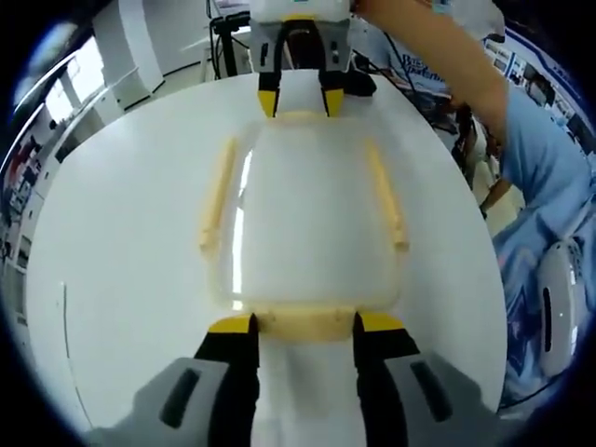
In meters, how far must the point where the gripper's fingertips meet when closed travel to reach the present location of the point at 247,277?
0.039

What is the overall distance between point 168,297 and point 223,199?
0.097m

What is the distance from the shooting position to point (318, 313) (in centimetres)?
11.2

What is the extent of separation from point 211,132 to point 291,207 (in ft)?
0.512

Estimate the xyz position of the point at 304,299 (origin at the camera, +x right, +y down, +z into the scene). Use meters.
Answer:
(0.001, 0.052, 0.126)

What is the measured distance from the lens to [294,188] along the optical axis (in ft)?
0.551

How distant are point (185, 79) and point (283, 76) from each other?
330.2 centimetres

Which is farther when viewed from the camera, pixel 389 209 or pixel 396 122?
pixel 396 122

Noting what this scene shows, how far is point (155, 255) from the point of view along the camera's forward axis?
5.45 inches

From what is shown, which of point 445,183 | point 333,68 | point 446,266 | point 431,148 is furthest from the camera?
point 431,148

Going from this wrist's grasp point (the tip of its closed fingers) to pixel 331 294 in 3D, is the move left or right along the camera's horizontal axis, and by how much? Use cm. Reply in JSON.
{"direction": "right", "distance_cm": 2.3}

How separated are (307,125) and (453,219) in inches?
7.54

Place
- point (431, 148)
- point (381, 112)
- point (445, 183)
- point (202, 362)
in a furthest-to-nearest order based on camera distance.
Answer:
point (381, 112)
point (431, 148)
point (445, 183)
point (202, 362)

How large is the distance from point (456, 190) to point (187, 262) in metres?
0.281

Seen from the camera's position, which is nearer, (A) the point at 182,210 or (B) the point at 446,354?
(B) the point at 446,354

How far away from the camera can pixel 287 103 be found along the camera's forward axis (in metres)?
0.238

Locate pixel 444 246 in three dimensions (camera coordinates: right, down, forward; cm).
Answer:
(12.8, 2.1, 14.3)

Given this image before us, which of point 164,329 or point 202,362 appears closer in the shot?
point 202,362

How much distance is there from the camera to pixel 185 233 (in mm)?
148

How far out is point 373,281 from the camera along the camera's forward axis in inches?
5.15

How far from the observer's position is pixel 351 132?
207 mm

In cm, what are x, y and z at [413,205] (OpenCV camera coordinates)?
(10.4, -1.6, 16.1)

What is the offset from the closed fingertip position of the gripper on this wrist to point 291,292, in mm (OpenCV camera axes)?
(-5, -3, 4)

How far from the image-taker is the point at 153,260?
136 millimetres

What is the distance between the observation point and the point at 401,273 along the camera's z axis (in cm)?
13.3

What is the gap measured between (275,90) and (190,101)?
21.5 centimetres

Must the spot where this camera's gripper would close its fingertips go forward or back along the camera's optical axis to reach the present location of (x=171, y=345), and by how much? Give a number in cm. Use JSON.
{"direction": "back", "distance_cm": 2.0}
